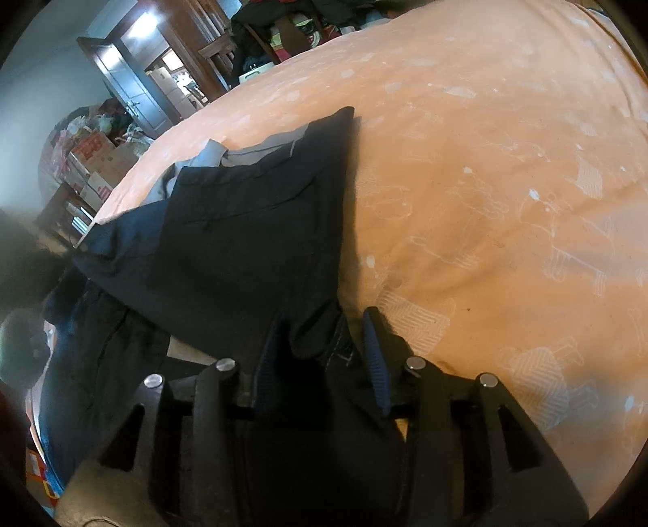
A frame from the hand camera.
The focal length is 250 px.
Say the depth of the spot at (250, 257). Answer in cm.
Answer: 14.3 centimeters.
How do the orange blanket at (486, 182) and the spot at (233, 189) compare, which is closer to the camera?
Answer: The orange blanket at (486, 182).
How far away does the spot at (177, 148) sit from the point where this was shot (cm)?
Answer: 49.9 centimeters.
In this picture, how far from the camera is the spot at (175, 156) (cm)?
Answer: 45.1 centimeters.
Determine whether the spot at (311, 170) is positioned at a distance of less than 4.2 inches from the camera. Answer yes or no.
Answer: No.
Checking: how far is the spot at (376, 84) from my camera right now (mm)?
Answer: 231 millimeters.
